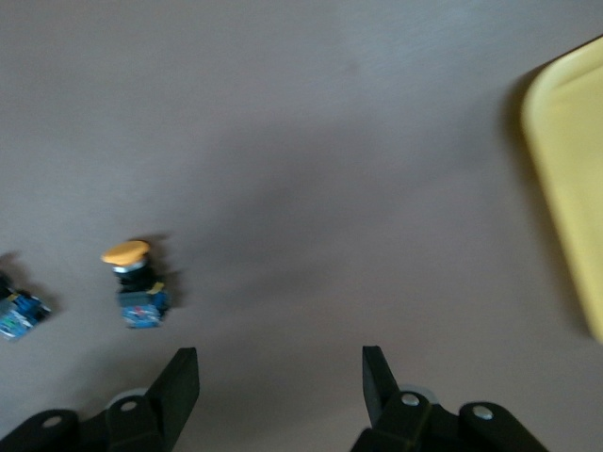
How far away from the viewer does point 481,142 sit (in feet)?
0.977

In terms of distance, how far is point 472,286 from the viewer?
34.0 centimetres

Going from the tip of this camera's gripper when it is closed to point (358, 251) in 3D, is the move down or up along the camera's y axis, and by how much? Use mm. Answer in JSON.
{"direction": "up", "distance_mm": 37}

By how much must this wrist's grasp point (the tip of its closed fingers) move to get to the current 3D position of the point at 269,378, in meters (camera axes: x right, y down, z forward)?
(-0.026, 0.103, 0.228)

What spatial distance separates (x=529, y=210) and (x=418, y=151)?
11.1 centimetres

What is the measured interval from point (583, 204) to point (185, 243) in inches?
14.01

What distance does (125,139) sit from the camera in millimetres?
320

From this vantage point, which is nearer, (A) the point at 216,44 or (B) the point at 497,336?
(A) the point at 216,44

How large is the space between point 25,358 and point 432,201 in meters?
0.469

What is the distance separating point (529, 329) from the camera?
1.147ft

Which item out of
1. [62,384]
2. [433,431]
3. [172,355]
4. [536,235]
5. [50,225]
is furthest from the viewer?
[62,384]

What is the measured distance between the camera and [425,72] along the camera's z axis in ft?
0.934

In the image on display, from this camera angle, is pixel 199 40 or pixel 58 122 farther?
pixel 58 122

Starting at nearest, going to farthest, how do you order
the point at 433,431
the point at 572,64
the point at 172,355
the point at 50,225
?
the point at 433,431, the point at 572,64, the point at 50,225, the point at 172,355

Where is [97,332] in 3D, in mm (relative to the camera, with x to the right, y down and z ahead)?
(-223, 114, 391)

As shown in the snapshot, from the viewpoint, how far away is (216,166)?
322 mm

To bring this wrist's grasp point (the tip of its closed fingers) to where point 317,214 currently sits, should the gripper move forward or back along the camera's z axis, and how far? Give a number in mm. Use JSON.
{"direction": "forward", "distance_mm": 165}

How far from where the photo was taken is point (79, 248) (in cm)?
35.9

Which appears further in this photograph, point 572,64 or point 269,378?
point 269,378

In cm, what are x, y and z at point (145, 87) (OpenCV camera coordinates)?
(-13.3, -11.8, 30.4)

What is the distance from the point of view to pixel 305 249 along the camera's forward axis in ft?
1.118

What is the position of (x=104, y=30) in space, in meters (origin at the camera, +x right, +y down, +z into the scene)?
(-0.162, -0.160, 0.293)

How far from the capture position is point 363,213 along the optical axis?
0.326 metres

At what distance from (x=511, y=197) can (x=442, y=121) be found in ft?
0.296

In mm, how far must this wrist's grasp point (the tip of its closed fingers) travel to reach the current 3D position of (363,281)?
195

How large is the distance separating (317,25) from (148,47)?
13.8 cm

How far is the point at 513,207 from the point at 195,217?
283mm
